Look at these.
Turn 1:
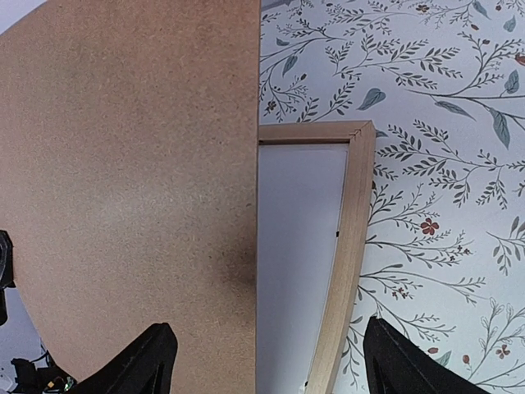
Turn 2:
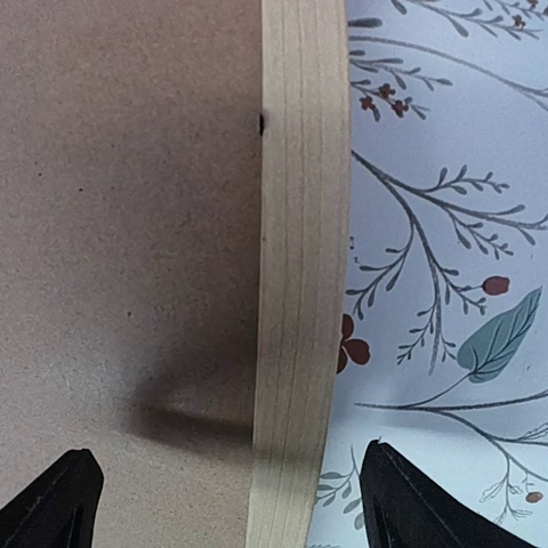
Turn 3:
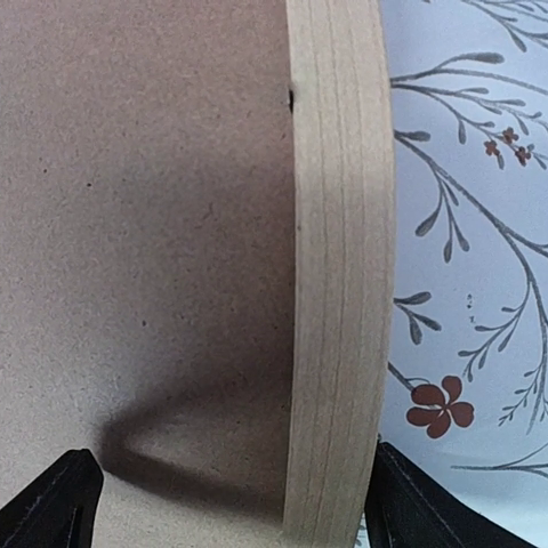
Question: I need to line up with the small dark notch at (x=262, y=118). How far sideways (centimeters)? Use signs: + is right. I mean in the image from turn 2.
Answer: 0.7

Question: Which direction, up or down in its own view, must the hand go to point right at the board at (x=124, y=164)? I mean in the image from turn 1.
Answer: up

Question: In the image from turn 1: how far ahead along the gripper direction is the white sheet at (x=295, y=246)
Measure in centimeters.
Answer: 13.7

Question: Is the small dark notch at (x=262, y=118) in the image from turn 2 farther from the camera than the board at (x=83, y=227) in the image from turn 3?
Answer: No

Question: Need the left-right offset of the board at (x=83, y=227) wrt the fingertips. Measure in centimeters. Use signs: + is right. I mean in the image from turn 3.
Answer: -3.9

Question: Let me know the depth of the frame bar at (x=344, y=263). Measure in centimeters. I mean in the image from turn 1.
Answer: 20.8

